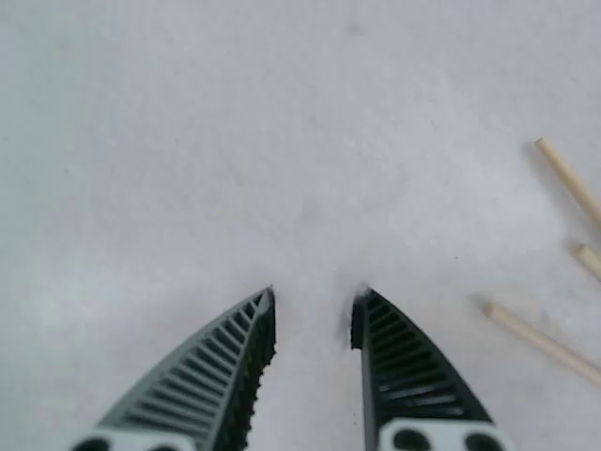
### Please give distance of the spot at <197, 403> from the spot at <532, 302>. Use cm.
about 14.0 cm

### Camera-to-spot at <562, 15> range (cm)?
about 16.0 cm

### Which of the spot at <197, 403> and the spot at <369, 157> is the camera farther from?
the spot at <369, 157>

